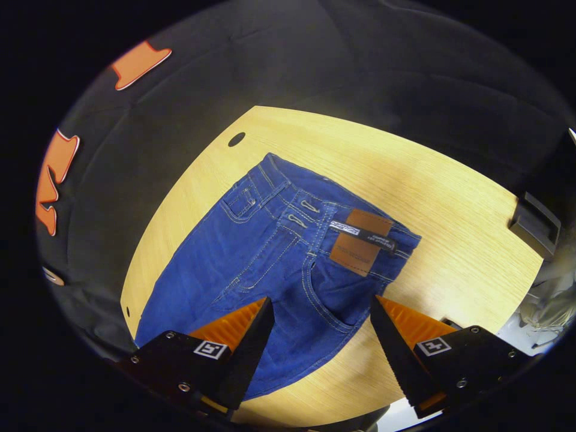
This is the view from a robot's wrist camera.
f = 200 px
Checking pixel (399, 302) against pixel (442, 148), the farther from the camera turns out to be pixel (442, 148).
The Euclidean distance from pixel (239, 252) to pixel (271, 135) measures 286 mm.
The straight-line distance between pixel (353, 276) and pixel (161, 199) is 620 mm.
